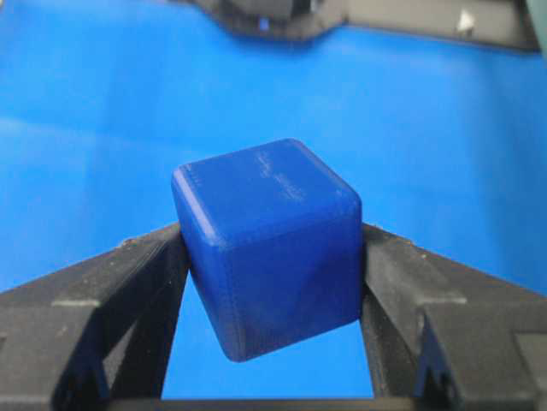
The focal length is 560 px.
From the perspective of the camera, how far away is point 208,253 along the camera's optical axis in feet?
0.395

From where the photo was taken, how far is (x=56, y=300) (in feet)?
0.299

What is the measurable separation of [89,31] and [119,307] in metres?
0.595

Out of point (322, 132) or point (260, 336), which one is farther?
point (322, 132)

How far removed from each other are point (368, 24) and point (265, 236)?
641mm

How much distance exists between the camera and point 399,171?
1.882 feet

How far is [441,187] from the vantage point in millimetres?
569

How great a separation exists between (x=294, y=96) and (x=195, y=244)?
1.677 ft

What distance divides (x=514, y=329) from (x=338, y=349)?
384 mm

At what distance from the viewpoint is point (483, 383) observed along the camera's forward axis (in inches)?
3.05

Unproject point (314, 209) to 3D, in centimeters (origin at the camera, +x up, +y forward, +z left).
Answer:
(0.1, 12.5, -1.0)

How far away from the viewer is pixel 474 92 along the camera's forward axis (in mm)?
659

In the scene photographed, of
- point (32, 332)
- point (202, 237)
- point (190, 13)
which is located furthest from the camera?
point (190, 13)

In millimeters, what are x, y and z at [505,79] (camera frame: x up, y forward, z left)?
(164, 681, -289)

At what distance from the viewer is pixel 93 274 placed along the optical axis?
105 mm

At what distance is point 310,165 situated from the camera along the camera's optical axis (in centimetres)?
13.9

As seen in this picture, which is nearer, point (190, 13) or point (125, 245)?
point (125, 245)

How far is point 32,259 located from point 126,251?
1.202 feet

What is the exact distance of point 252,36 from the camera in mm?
651

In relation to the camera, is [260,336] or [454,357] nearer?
[454,357]

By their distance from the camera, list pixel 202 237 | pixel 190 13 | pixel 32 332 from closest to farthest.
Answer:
pixel 32 332 < pixel 202 237 < pixel 190 13

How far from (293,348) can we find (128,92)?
0.318 meters

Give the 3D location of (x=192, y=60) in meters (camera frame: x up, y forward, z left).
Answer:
(0.172, 0.627, 0.088)
